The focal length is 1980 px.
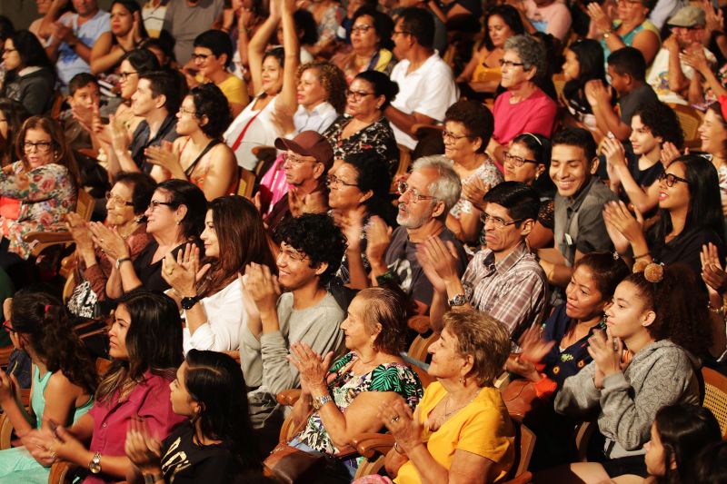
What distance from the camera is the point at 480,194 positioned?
10070mm

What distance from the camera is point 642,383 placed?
21.4 feet

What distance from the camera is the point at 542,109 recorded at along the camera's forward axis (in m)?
11.7

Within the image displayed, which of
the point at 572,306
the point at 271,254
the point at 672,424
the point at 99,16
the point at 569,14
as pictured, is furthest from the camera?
the point at 99,16

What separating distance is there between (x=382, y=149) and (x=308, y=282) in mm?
3379

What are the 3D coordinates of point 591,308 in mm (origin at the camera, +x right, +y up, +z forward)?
(859, -250, 7465)

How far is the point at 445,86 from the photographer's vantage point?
13.0m

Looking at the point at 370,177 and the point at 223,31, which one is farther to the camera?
the point at 223,31

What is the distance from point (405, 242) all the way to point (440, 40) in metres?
5.85

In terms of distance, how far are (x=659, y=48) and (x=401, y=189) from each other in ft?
14.7

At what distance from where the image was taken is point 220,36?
14.8 metres

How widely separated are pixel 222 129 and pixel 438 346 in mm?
5921

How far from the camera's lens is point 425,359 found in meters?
8.23

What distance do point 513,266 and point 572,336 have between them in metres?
0.70

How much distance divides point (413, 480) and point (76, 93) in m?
8.68

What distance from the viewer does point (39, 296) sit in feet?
26.6

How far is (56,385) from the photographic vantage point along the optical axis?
7582mm

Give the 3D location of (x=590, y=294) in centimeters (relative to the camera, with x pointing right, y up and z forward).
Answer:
(85, -20, 746)

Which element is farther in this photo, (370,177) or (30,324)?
(370,177)

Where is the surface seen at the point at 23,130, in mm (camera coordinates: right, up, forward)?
(-2063, 678, 11992)

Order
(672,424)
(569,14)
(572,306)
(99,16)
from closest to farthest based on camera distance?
(672,424) → (572,306) → (569,14) → (99,16)

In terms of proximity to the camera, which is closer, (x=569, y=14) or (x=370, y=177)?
(x=370, y=177)

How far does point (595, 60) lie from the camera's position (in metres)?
12.8
